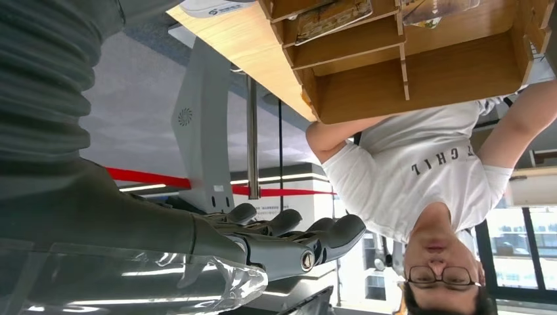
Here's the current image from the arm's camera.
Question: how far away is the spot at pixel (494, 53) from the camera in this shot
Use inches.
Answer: 10.5 in

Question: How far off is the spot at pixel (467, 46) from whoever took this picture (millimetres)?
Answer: 279 mm

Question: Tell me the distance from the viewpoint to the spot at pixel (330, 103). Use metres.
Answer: 0.327 m

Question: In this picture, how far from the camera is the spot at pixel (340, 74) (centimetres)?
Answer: 32.8 cm

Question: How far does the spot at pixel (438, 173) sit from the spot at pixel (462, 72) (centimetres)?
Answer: 64.3 cm

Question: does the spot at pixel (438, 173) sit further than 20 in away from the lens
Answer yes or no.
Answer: Yes

